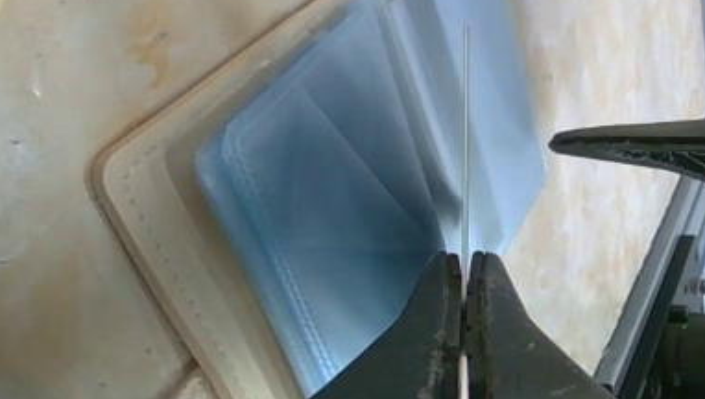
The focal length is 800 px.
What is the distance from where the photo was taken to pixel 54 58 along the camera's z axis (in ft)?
0.40

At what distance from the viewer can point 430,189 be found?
8.39 inches

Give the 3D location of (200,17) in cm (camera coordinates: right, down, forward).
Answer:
(-2.7, -3.3, 14.7)

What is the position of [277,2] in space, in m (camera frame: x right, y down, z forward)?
(-0.015, -0.040, 0.164)

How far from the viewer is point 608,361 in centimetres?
36.8

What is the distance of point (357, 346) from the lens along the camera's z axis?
17.8 centimetres

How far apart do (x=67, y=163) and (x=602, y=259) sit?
0.920 ft

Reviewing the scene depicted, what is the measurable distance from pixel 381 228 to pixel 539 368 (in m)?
0.10

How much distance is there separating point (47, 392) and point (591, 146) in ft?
0.55

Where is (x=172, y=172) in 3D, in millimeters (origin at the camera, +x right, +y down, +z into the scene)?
(-30, -5, 142)

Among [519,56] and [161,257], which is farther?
[519,56]

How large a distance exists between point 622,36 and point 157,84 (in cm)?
29.9

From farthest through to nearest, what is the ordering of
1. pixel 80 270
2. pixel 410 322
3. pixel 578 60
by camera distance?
pixel 578 60, pixel 80 270, pixel 410 322

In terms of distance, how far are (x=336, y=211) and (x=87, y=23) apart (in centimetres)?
6.8

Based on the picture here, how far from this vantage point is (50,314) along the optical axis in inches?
4.89

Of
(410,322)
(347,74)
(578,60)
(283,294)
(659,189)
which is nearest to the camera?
(410,322)

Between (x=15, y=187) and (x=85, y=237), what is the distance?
0.046ft

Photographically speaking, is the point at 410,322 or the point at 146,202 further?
the point at 146,202

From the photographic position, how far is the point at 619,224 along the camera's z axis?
37.9cm

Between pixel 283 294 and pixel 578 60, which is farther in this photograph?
pixel 578 60

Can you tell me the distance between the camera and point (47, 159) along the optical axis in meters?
0.12

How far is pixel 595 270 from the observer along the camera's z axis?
0.35 metres

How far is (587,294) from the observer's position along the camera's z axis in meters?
0.34
